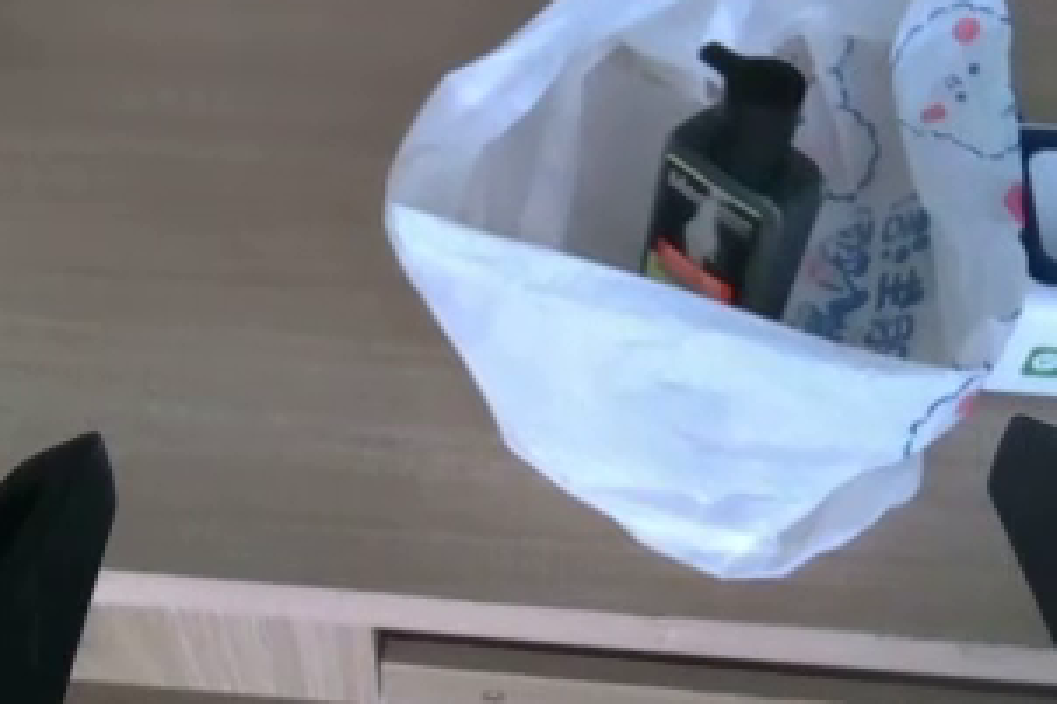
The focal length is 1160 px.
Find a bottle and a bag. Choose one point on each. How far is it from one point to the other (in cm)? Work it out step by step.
Bottle: at (740, 180), depth ~ 45.5 cm
Bag: at (733, 425), depth ~ 42.4 cm
Difference across the image ~ 9.9 cm
Depth difference = 45.5 - 42.4 = 3.1 cm
Distance = sqrt(difference across the image**2 + depth difference**2) = sqrt(9.9**2 + 3.1**2) = 10.4 cm
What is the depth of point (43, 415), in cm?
50.8
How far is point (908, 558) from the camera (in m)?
0.480
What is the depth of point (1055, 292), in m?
0.487
